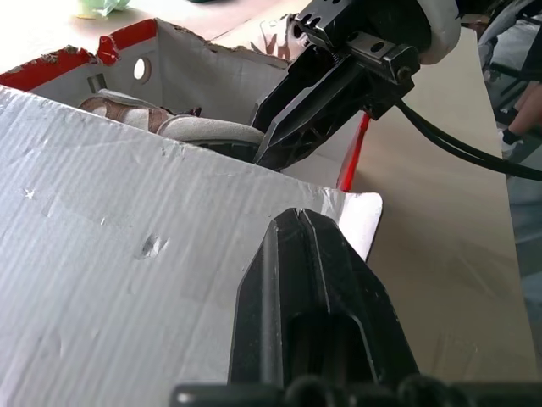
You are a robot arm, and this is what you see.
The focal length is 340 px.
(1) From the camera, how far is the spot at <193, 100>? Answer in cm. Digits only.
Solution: 24.7
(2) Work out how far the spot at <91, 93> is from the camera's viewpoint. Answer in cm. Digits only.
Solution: 17.9
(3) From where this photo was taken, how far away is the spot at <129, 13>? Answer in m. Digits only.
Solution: 0.463
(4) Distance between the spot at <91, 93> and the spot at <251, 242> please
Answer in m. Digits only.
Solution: 0.136
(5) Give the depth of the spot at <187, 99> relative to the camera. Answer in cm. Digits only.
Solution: 24.7
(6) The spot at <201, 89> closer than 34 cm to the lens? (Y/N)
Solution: Y
